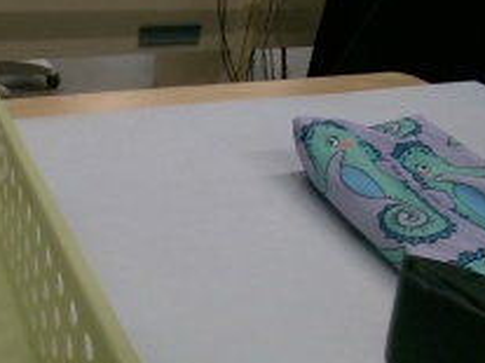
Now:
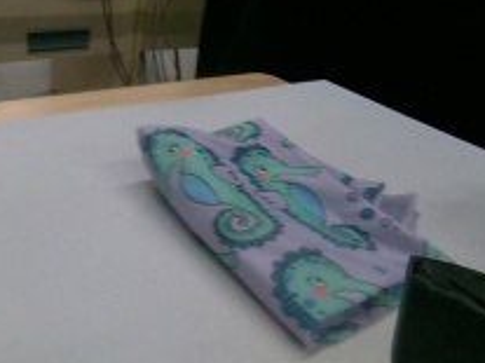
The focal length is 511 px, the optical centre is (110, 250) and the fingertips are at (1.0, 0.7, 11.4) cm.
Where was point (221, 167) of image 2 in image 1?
[383, 162]
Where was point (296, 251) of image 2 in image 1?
[473, 252]
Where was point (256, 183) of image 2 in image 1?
[421, 181]
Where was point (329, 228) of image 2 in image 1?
out of view
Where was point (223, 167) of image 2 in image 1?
[386, 162]
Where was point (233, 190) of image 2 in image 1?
[398, 186]
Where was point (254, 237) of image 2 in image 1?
[425, 234]
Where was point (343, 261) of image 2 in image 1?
out of view
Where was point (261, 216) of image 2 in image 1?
[431, 213]
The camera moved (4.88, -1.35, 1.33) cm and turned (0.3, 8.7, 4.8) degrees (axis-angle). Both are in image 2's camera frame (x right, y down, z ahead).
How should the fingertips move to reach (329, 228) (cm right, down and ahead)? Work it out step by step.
Same point in image 1: out of view, so can't triangulate
Estimated depth ≈ 32.7 cm
Right of the camera = (x - centre x) · depth / focal length = (329 - 110) · 32.7 / 511 = 14.0 cm
Down from the camera = (y - centre y) · depth / focal length = (228 - 250) · 32.7 / 511 = -1.4 cm
From the fingertips = (right, down, depth) - fingertips = (14.0, -1.4, 32.7) - (1.0, 0.7, 11.4) = (13.0, -2.1, 21.3) cm
Between the fingers? no
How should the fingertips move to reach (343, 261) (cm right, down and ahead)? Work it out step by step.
Same point in image 1: out of view, so can't triangulate
Estimated depth ≈ 29.2 cm
Right of the camera = (x - centre x) · depth / focal length = (343 - 110) · 29.2 / 511 = 13.3 cm
Down from the camera = (y - centre y) · depth / focal length = (261 - 250) · 29.2 / 511 = 0.6 cm
From the fingertips = (right, down, depth) - fingertips = (13.3, 0.6, 29.2) - (1.0, 0.7, 11.4) = (12.3, -0.1, 17.8) cm
Between the fingers? no
